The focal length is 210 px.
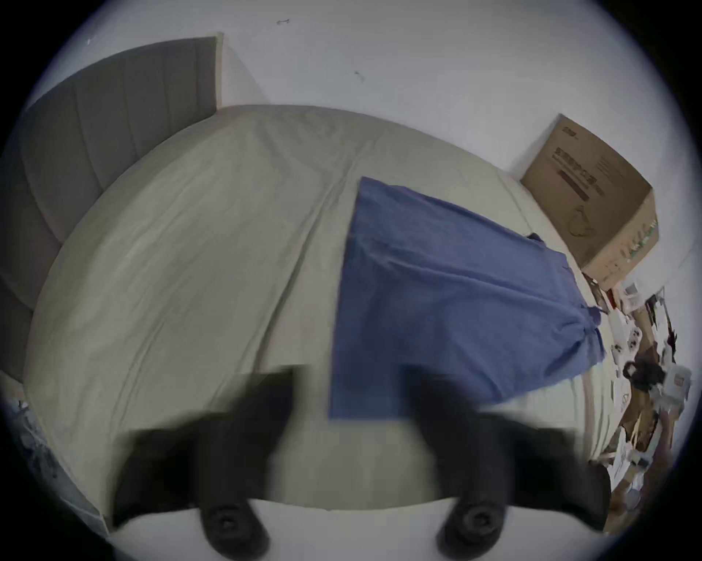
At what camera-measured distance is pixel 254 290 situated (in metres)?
0.18

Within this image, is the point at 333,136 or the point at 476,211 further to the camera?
the point at 333,136

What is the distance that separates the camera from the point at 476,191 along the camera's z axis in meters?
0.43

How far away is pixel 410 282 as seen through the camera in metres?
0.22

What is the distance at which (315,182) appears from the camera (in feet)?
0.95

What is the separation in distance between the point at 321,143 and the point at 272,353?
431mm

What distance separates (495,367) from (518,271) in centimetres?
20.5

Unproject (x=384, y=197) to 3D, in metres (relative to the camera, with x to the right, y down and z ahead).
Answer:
(0.052, -0.130, 0.303)

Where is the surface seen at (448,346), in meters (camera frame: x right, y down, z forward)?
(0.096, 0.064, 0.186)

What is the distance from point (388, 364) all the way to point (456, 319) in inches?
3.82

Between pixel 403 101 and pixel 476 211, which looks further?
pixel 403 101

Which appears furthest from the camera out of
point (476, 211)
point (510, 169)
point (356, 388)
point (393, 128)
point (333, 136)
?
point (510, 169)

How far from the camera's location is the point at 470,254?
27.5cm

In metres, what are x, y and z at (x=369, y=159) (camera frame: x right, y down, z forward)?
(0.037, -0.248, 0.377)

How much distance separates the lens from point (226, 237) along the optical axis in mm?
202

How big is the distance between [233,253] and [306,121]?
20.69 inches

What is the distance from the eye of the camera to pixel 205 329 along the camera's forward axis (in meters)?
0.15

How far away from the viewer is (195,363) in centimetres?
12.9

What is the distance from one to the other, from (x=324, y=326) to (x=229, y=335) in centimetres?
8.1

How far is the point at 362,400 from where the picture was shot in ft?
0.47

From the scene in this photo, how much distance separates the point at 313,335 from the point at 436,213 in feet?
0.91

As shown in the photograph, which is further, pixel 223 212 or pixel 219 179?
pixel 219 179

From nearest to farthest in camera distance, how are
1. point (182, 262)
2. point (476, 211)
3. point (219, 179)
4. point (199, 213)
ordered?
point (182, 262) < point (199, 213) < point (219, 179) < point (476, 211)
